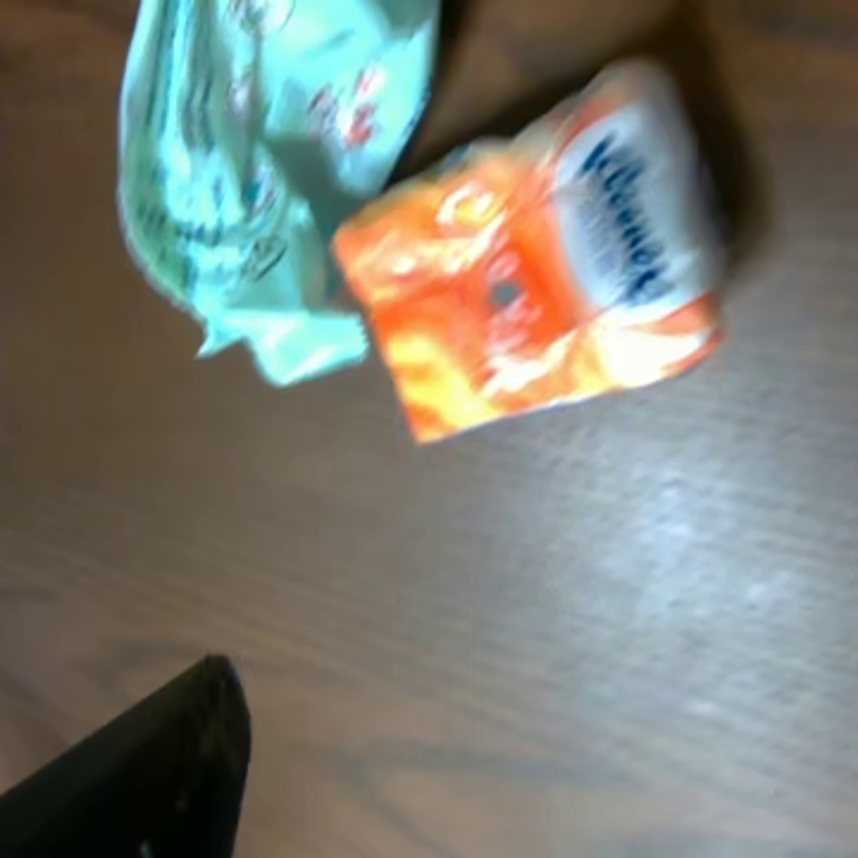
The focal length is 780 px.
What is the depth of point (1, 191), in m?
0.222
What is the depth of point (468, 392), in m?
0.156
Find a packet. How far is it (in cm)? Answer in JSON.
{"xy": [532, 263], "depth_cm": 14.3}
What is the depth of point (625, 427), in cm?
18.3
